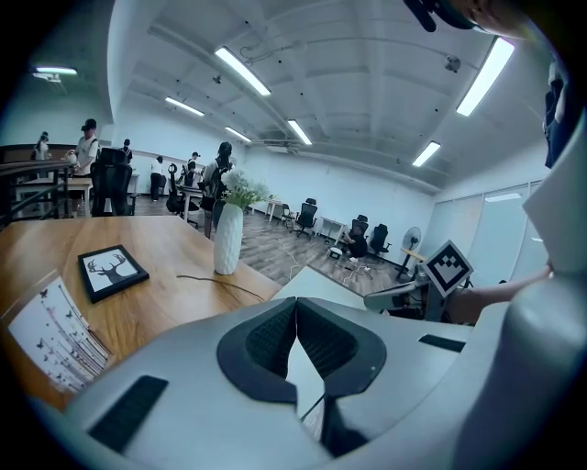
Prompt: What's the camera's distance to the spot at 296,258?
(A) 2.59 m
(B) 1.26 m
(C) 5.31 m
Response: A

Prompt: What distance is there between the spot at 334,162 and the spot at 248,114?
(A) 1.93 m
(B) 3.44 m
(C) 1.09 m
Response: B

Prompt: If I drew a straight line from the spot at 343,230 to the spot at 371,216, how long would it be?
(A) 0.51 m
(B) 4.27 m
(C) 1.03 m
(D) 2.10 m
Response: C

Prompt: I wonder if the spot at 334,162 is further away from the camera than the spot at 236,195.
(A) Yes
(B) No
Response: A

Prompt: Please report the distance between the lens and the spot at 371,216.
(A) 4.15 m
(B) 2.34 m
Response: A

